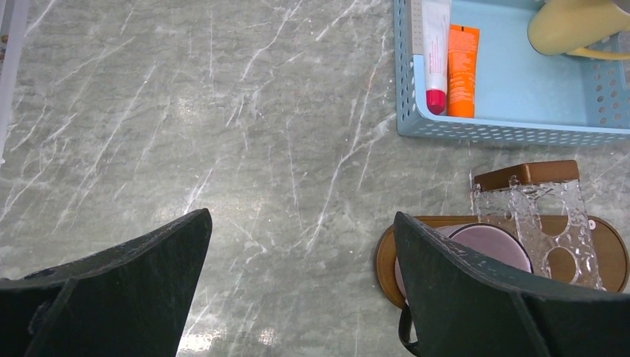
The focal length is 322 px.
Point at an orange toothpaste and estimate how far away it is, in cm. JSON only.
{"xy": [462, 71], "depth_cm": 37.9}
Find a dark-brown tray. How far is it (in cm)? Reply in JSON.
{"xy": [605, 249], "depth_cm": 37.0}
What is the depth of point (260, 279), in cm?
33.3
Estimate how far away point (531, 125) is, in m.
0.313
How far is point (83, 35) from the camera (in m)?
0.343
